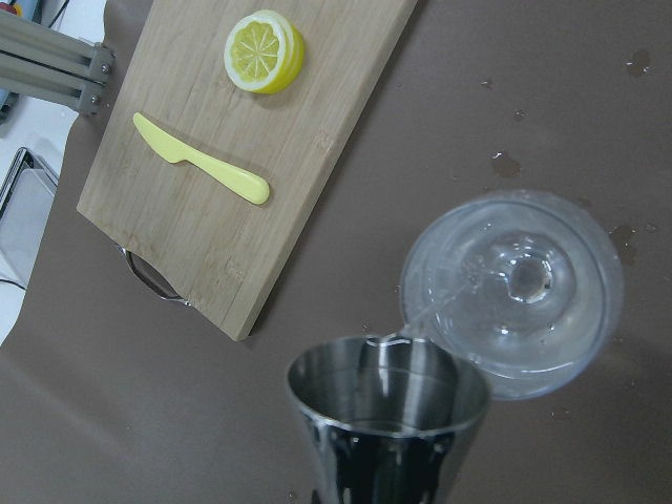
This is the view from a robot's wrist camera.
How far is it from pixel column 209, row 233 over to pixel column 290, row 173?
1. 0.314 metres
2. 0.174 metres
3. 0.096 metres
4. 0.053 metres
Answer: 3
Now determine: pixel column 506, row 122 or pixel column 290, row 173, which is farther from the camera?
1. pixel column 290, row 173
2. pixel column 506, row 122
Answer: 1
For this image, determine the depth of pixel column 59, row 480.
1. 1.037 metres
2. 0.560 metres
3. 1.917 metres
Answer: 2
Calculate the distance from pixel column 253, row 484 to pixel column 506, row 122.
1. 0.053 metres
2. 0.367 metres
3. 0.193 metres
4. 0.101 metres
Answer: 2
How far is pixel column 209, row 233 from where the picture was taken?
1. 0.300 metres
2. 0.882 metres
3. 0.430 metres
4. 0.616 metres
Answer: 3
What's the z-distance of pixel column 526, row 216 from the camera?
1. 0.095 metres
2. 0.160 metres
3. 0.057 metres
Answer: 2
